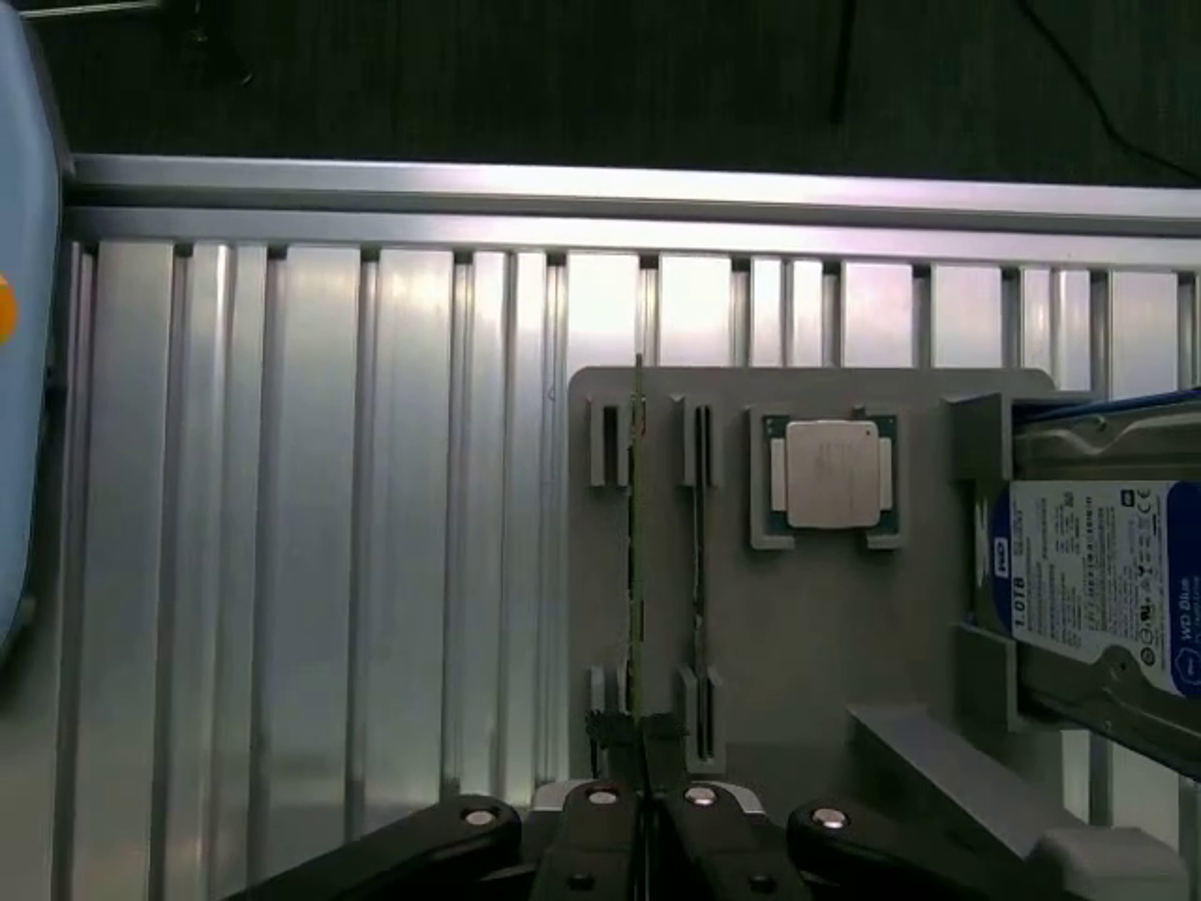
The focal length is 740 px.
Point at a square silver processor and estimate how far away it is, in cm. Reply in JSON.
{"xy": [832, 451], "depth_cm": 29.4}
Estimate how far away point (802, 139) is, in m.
1.19
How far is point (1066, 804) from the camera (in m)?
0.31
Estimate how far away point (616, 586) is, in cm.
30.4
